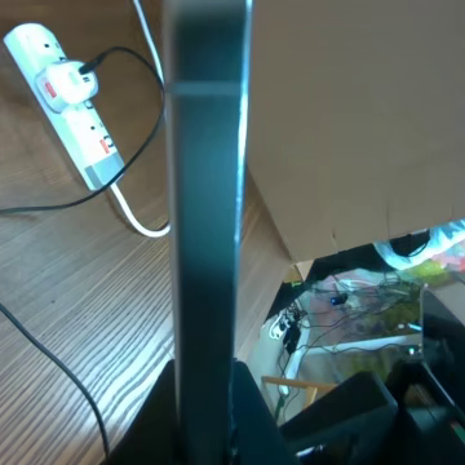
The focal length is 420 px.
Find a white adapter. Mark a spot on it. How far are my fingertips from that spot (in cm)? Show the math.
Where the fingertips would meet: at (203, 381), depth ≈ 9.5 cm
White adapter: at (65, 88), depth ≈ 46.5 cm
Ahead = object depth − fingertip depth = 46.5 − 9.5 = 37.0 cm
Right of the fingertips ≈ -15.8 cm
Down from the fingertips ≈ -19.6 cm
Distance = √(ahead² + right² + down²) = √(37.0² + (-15.8)² + (-19.6)²) = 44.8 cm
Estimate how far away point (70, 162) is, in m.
0.51
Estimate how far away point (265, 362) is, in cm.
219.2
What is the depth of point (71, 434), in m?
0.43
